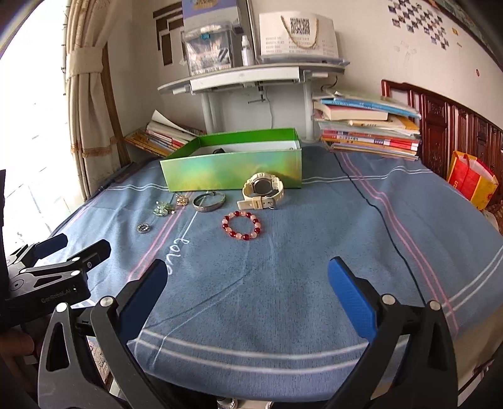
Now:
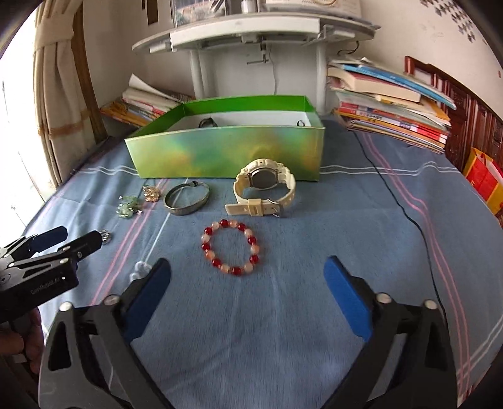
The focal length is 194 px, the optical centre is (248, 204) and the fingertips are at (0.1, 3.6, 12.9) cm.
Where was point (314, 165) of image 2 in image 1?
[297, 175]
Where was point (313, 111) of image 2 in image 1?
[298, 140]
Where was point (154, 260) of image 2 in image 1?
[189, 236]
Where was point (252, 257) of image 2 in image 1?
[256, 229]
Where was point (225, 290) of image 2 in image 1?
[239, 248]
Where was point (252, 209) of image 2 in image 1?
[255, 203]
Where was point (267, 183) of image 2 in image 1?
[265, 190]
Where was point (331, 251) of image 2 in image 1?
[308, 226]
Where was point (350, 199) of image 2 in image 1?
[324, 197]
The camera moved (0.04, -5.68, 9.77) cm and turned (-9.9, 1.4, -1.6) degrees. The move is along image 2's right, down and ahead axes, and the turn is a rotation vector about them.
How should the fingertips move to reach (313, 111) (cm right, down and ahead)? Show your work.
In image 1: (298, 140)
Lens distortion: too large to triangulate
Estimated depth: about 25.4 cm
Right of the camera: about 9.7 cm
Down from the camera: about -13.9 cm
Offset = (right, down, depth) - fingertips = (9.7, -13.9, 25.4) - (0.1, 3.6, 12.9) = (9.6, -17.5, 12.5) cm
If I closed now, would that point be between the fingertips? no
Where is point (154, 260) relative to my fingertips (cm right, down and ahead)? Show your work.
In image 1: (189, 236)
Lens distortion: too large to triangulate
Estimated depth: about 16.9 cm
Right of the camera: about -9.2 cm
Down from the camera: about 5.4 cm
Offset = (right, down, depth) - fingertips = (-9.2, 5.4, 16.9) - (0.1, 3.6, 12.9) = (-9.3, 1.8, 4.0) cm
If I closed now, would that point be between the fingertips? no
